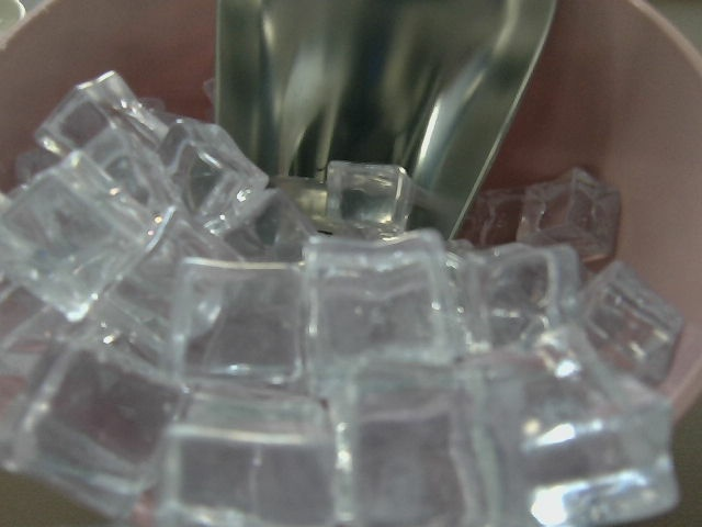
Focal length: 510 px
Pixel (629, 49) is how far from the camera in centimeters? Digits only.
15.1
Distance of pixel (644, 57) from the lens in centimeters? Digits only.
14.8
depth from camera for pixel (432, 65)
Measure in centimeters. Digits only.
17.6
Does pixel (303, 132) sit beyond the 7.8 cm mark from the camera? True or false?
True.
How far away does pixel (488, 43) sit from the point where this was shot in centimeters? Digits only.
17.1
Tell me the distance between the camera and pixel (68, 37). Measure in centimeters. Digits only.
16.4
Compute the depth of pixel (221, 43) in camera coordinates. Measure in centimeters. Digits only.
17.4
